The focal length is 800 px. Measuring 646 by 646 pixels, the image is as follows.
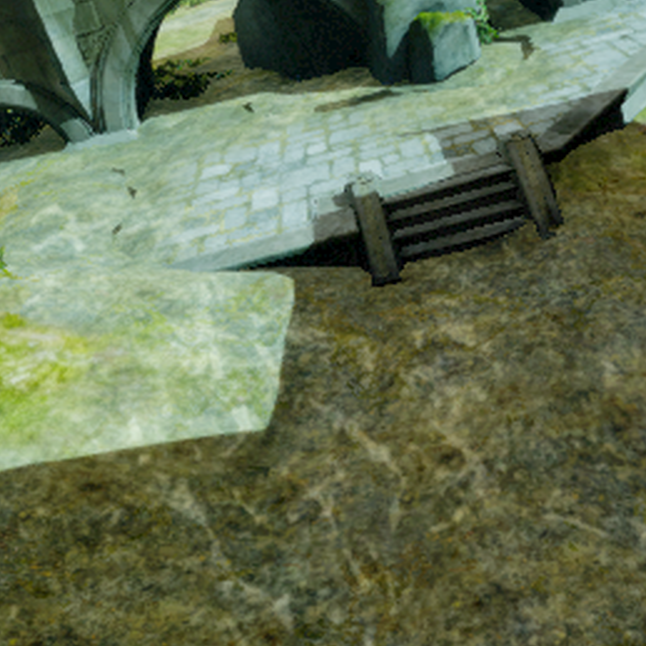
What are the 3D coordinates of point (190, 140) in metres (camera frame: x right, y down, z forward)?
(-3.44, -4.90, 20.87)

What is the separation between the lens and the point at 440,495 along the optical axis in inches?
384

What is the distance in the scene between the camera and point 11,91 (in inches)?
863

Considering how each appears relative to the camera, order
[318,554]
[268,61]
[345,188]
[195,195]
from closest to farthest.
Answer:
[318,554]
[345,188]
[195,195]
[268,61]

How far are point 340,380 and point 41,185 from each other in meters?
12.3

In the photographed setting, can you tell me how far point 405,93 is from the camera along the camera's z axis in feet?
63.4

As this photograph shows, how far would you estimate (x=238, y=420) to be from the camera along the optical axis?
37.3ft

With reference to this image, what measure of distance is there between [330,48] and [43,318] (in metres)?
12.9

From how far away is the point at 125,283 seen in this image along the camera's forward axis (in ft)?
46.2

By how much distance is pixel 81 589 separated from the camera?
9068mm

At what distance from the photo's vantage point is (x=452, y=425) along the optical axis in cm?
1060

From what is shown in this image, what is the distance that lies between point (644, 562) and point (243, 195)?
35.6ft

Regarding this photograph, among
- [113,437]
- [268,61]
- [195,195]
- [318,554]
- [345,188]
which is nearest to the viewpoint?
[318,554]

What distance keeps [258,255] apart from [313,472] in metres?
4.78

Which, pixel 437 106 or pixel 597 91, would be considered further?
pixel 437 106

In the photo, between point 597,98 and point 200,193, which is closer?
point 597,98

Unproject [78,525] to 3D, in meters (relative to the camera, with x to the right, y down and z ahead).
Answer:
(-2.74, 2.20, 9.77)

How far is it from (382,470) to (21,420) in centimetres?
471

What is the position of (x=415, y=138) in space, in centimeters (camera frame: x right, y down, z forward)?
(201, -402, 1664)

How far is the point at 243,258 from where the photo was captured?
14132 millimetres

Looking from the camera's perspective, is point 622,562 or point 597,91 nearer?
point 622,562

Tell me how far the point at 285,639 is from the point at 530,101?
486 inches

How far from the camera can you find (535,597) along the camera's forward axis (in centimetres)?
841
